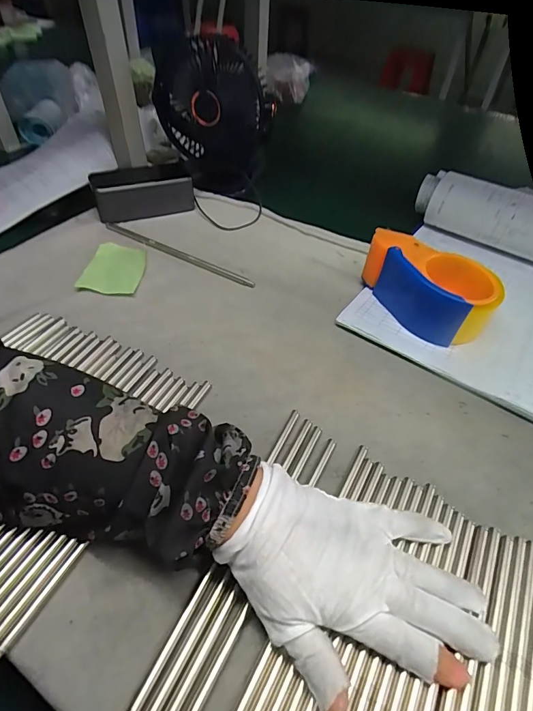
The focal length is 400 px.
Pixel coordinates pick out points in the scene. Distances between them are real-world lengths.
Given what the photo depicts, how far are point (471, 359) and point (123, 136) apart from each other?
0.639 meters

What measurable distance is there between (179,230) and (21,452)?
1.499 ft

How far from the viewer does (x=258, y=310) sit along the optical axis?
1.460 feet

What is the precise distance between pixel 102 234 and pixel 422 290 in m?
0.405

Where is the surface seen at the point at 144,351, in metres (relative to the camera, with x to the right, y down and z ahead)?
(-0.119, -0.004, 0.389)

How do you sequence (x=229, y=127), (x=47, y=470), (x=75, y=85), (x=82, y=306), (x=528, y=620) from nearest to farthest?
(x=47, y=470), (x=528, y=620), (x=82, y=306), (x=229, y=127), (x=75, y=85)

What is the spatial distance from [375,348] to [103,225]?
0.404 m

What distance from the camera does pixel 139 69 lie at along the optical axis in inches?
38.61

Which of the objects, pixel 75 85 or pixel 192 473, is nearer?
pixel 192 473

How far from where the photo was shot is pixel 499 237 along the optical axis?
0.524 m

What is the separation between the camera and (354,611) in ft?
0.732

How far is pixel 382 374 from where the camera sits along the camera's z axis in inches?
15.43

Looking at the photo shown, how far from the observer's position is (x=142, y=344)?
0.398 meters

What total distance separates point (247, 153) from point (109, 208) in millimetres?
240

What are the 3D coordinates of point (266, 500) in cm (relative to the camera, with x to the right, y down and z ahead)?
(0.0, 8.5, 23.3)

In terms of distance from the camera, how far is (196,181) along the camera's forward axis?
24.02 inches

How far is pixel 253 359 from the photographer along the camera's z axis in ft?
1.300

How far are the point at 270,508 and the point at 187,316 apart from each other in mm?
255

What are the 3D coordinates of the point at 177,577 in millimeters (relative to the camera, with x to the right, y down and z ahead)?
(-58, 144, 259)

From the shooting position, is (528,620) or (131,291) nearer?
(528,620)

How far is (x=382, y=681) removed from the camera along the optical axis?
22.2 centimetres

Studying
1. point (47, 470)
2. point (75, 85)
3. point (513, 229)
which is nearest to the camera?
point (47, 470)

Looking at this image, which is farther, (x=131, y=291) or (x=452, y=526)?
(x=131, y=291)
